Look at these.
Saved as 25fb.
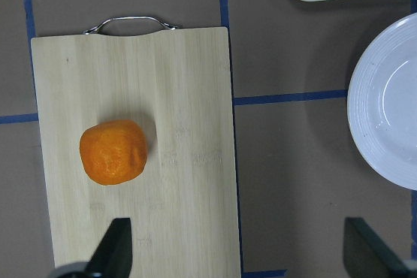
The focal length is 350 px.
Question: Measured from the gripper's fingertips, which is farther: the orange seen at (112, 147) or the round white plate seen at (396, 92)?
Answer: The round white plate

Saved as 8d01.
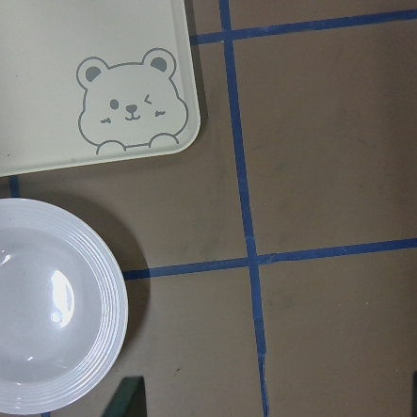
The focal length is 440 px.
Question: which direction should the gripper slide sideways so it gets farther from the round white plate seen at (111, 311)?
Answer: Right

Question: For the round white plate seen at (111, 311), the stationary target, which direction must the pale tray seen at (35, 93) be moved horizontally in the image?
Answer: Right

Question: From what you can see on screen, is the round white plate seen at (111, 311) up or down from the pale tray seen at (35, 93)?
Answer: Down

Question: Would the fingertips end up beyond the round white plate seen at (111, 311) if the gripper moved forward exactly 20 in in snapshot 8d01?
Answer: Yes

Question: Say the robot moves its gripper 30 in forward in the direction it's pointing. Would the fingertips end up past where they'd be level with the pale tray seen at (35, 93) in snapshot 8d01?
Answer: Yes

